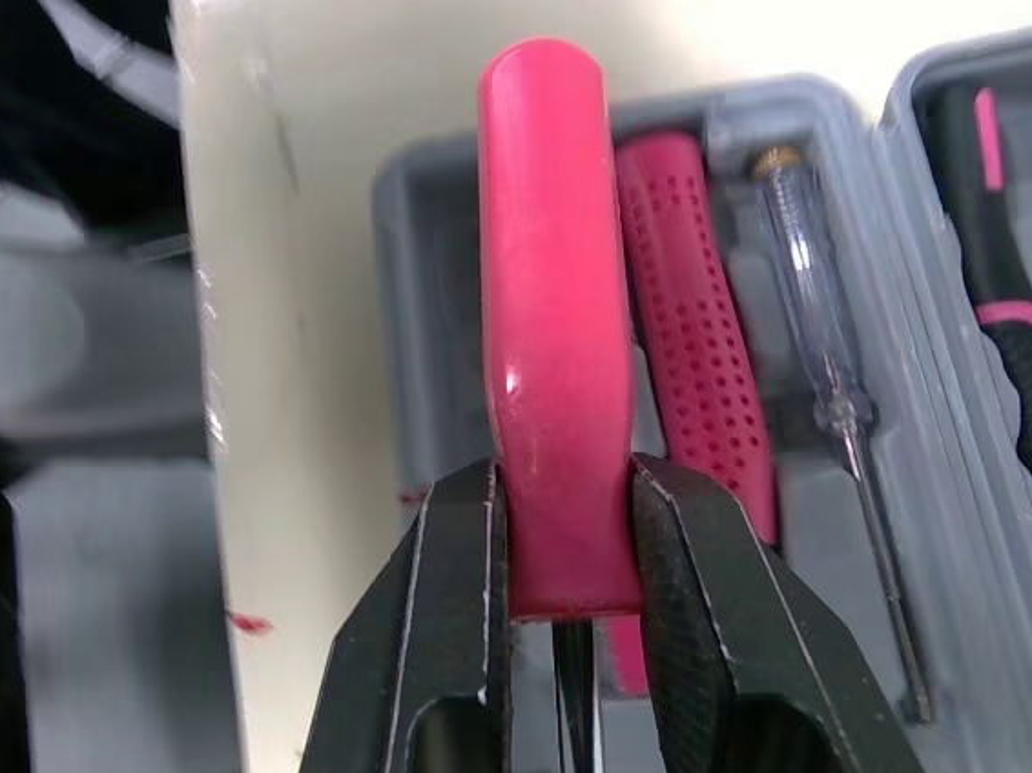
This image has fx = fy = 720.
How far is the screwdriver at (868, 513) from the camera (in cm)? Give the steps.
Real size ≈ 13.0 cm
Edge pixels: (777, 146), (921, 723)
Size in the image = √((921 - 777)² + (723 - 146)²) = 595 px
Distance from the camera = focal length · real size / size in the image = 720 · 13.0 / 595 = 15.7 cm
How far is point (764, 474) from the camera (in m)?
0.151
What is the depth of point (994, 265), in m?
0.154
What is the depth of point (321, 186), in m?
0.196
